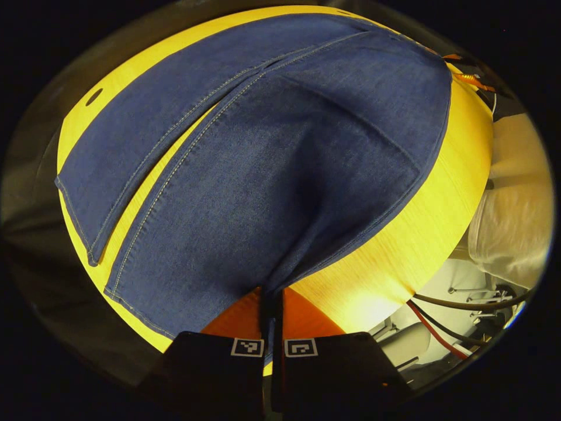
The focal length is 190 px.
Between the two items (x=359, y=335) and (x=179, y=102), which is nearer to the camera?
(x=359, y=335)

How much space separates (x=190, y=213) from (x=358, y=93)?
18.1 centimetres

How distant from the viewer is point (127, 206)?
0.134 meters

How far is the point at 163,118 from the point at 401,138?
21.3cm

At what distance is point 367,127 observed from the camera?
123 millimetres

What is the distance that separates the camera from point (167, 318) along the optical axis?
4.81 inches

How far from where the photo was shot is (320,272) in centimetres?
12.5

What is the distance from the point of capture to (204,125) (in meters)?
0.130

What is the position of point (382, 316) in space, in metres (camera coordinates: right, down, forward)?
(0.092, 0.106, 0.123)

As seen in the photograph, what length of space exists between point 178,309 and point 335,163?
7.24 inches

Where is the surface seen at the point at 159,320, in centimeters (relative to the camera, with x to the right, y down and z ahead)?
(-11.6, 12.1, 12.2)

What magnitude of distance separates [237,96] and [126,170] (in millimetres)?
131

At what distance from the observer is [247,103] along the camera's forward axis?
0.129 metres

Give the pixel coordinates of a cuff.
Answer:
[76,221]

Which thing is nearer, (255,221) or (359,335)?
(359,335)

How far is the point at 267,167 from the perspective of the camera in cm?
12.5

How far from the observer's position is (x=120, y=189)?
0.431 ft
